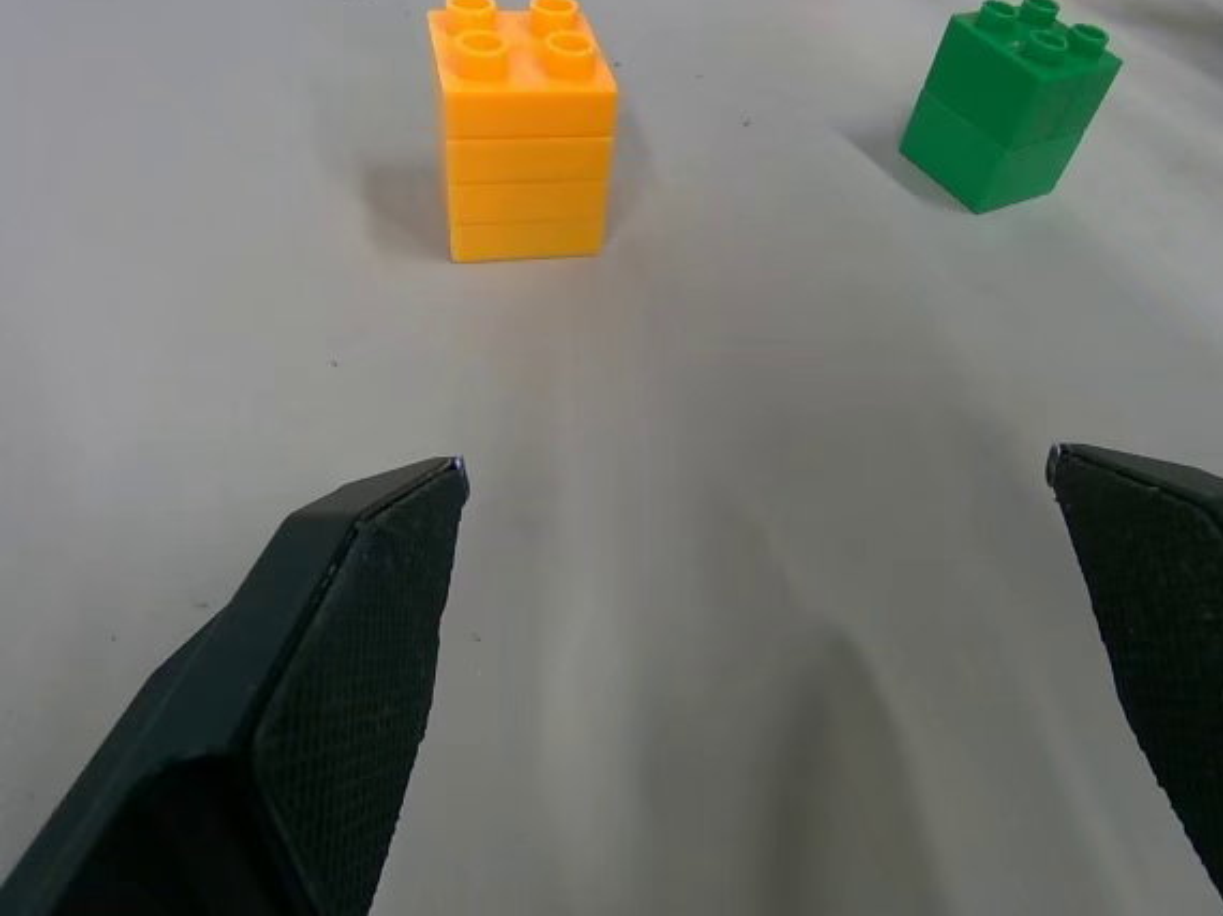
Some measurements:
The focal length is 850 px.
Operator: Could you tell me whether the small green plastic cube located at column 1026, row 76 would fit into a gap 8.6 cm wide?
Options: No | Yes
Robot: Yes
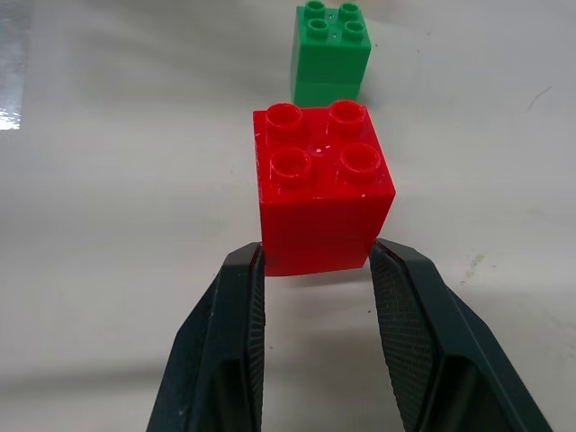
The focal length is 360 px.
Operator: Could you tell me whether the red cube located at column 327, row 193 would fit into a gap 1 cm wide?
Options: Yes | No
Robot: No
